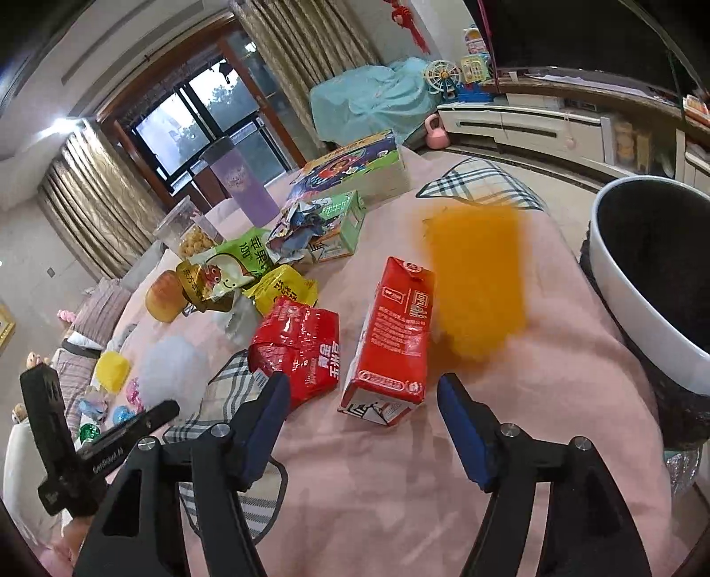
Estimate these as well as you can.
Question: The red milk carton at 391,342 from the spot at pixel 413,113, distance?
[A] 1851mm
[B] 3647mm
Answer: A

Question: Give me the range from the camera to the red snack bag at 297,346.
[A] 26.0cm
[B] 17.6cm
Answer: B

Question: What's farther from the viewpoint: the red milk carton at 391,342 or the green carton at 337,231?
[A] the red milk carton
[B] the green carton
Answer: B

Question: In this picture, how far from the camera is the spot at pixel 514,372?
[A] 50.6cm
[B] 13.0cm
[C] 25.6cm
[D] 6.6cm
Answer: B

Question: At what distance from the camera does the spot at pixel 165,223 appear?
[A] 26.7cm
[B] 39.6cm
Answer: B

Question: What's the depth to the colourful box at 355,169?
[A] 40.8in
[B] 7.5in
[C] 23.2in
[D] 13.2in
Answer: D

